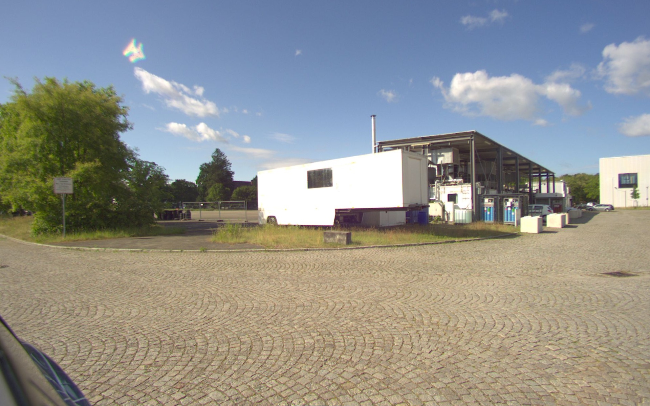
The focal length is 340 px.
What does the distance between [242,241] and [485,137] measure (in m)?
22.4

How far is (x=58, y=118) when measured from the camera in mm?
17484

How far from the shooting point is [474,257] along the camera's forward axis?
10425 mm

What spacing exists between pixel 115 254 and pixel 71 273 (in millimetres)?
3671

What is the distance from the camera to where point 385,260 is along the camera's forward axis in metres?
10.0

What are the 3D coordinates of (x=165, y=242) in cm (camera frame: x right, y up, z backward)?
(-679, -173, -1486)

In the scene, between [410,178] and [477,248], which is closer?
[477,248]

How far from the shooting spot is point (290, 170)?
63.4ft

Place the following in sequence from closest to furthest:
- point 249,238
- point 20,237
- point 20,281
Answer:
point 20,281 < point 249,238 < point 20,237

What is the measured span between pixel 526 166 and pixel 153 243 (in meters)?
52.0

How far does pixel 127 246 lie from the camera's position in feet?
43.5

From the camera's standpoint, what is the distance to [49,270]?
8.74 m

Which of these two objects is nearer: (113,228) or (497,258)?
(497,258)

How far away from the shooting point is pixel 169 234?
1934 centimetres

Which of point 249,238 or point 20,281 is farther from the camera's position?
point 249,238

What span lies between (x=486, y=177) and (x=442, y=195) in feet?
57.4

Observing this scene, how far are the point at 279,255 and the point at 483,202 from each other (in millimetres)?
19960

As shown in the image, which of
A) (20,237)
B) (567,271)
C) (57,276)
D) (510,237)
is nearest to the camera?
(57,276)

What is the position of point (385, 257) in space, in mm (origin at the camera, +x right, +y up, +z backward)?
(2058, -1708, -10638)

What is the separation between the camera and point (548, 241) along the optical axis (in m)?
14.4

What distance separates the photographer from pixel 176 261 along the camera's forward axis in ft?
33.6

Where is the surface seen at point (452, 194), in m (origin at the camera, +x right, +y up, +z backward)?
(10.47, 0.58, -26.73)

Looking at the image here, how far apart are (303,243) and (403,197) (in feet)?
15.5
